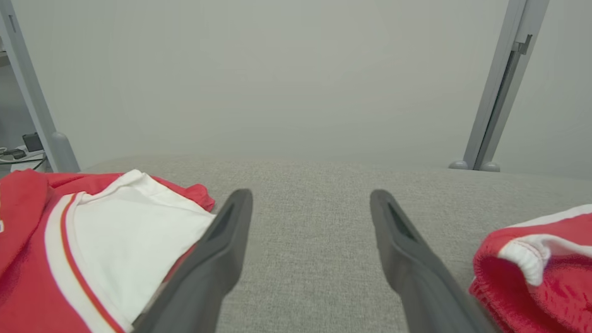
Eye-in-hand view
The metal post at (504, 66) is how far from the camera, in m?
0.556 meters, roughly.
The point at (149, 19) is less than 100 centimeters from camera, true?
yes
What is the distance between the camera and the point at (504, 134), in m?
0.609 meters.
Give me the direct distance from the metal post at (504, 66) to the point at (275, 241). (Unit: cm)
Somewhere around 56.8 centimeters.
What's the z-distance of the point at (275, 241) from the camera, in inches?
Around 9.9 inches.
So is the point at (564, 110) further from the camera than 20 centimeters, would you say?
yes
